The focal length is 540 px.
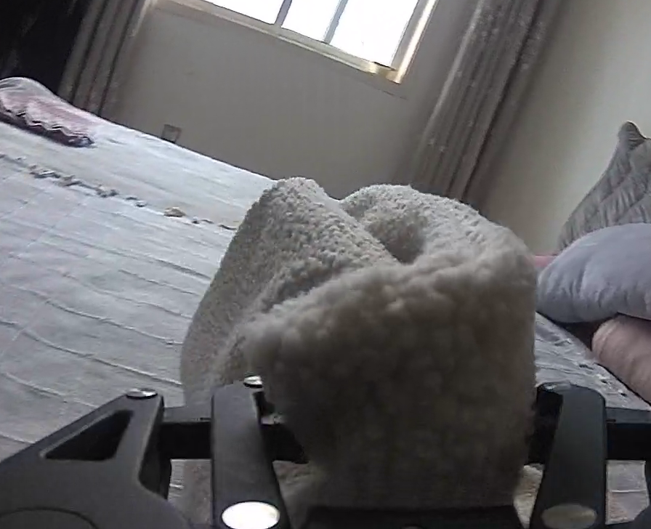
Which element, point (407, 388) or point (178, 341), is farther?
point (178, 341)

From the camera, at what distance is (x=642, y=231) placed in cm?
110.1

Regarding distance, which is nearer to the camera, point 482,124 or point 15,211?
point 15,211

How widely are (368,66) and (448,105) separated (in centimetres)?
45.2

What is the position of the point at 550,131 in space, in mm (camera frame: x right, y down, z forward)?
(1060, -635, 2354)

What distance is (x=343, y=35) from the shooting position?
8.455ft

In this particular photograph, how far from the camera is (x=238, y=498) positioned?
6.9 centimetres

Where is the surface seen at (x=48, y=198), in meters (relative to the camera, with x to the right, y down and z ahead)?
(-0.444, -0.096, 0.772)

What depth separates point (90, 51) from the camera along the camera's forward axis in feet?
6.927

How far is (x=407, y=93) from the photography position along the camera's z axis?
2582mm

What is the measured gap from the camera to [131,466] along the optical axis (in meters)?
0.075

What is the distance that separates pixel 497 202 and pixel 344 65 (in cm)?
104.1

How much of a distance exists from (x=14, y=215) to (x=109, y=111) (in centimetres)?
178.4

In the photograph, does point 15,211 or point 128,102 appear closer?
point 15,211

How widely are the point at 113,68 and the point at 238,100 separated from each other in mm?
625

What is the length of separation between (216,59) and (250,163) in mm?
529

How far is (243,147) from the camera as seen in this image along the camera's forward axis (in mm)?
2542

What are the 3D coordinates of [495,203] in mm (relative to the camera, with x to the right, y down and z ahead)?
(869, -315, 2672)

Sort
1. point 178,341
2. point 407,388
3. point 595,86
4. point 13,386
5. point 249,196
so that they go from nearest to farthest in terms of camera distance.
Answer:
point 407,388 → point 13,386 → point 178,341 → point 249,196 → point 595,86

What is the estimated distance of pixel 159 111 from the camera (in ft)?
7.929

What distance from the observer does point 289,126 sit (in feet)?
8.358

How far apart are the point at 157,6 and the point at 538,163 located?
1962 mm

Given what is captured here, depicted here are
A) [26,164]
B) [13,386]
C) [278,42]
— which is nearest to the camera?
[13,386]
